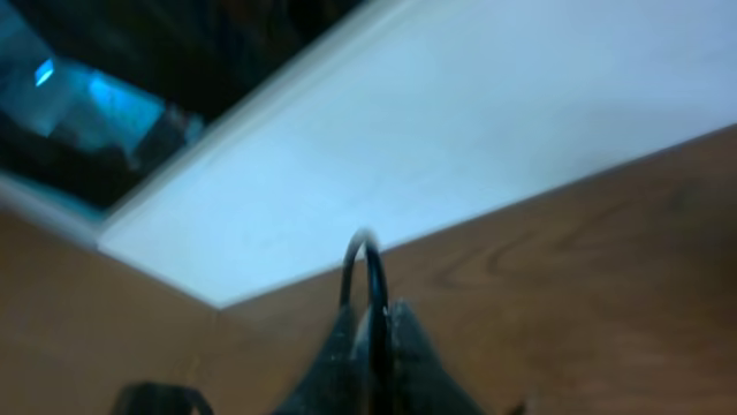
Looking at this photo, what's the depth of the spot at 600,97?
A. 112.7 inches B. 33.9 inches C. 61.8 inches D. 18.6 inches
D
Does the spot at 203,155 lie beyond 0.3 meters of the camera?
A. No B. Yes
B
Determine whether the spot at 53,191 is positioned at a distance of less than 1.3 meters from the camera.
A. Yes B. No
A
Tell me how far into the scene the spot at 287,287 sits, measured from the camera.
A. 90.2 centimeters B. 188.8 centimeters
A
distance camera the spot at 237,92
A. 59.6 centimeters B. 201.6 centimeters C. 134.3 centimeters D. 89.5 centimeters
A
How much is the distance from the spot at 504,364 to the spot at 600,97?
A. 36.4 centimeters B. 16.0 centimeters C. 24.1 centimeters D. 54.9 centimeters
A
